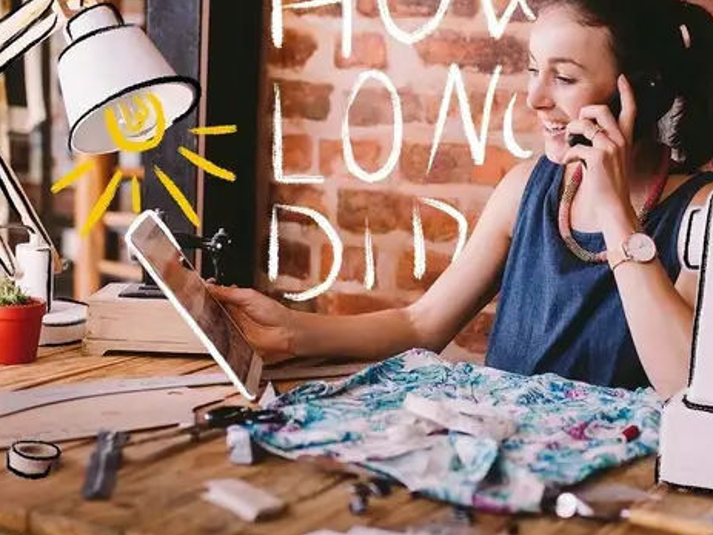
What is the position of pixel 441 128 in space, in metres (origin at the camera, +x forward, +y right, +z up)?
(2.55, 0.17, 0.28)

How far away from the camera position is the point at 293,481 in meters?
1.39

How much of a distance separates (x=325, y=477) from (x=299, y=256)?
4.66ft

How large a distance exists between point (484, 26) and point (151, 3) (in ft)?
2.19

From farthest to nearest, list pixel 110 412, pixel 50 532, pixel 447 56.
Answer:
pixel 447 56
pixel 110 412
pixel 50 532

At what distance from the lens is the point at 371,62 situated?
8.59 feet

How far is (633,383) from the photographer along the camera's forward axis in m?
2.07

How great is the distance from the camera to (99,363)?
196 cm

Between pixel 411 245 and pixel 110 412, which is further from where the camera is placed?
pixel 411 245

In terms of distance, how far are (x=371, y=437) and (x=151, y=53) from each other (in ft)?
2.21

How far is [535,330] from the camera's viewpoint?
2177 mm

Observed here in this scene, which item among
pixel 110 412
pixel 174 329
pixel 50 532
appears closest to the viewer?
pixel 50 532

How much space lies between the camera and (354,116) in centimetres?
265

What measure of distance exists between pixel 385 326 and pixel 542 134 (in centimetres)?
57

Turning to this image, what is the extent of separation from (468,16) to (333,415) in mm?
1152

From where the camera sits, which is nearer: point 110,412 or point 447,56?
point 110,412

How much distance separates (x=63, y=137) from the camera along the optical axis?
4883mm

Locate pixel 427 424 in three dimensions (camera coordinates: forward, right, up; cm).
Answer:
(154, 9, -19)

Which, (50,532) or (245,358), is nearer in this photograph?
(50,532)

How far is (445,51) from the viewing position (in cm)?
253

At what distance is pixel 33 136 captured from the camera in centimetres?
524

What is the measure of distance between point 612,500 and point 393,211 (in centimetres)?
137

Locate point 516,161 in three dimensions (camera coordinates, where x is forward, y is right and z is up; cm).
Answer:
(249, 31, 21)
